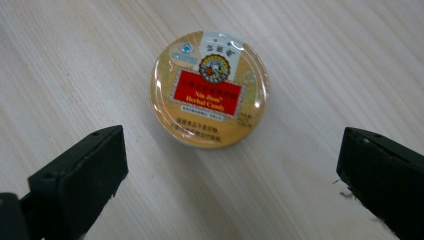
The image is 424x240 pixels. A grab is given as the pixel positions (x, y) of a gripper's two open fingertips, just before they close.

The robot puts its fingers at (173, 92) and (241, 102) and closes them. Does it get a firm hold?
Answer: No

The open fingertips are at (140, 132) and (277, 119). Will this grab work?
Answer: Yes

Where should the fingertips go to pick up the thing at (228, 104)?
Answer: [[141, 87], [273, 107]]

